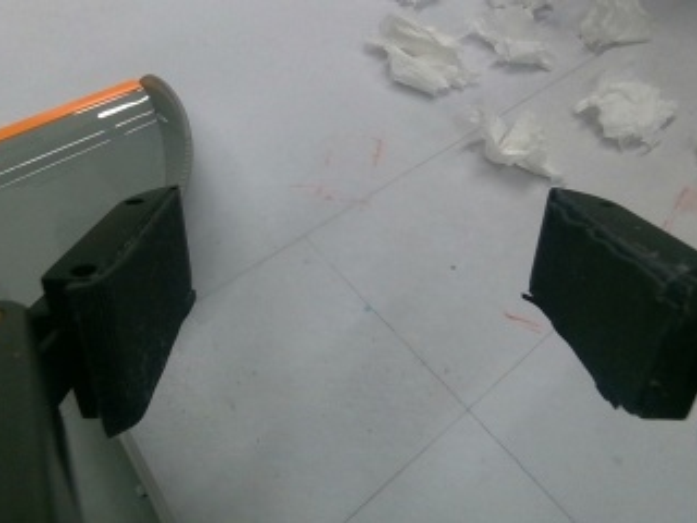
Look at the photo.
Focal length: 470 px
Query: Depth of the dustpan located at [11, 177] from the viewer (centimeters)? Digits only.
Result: 21.0
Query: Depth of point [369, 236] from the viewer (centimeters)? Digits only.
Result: 20.1
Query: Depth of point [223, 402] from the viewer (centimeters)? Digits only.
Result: 16.0
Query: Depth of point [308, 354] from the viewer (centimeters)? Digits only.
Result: 17.0
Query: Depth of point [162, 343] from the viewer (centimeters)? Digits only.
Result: 9.2
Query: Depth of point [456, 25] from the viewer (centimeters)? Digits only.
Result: 29.0
